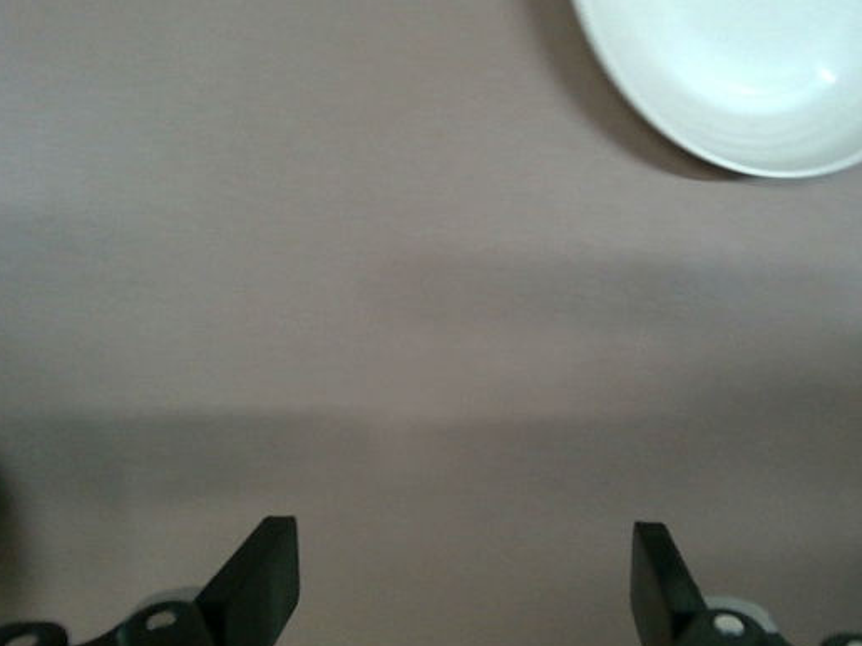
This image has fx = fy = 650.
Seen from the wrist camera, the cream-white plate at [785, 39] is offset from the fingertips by 13.9 cm right.
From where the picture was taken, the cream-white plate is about 29.7 cm away.
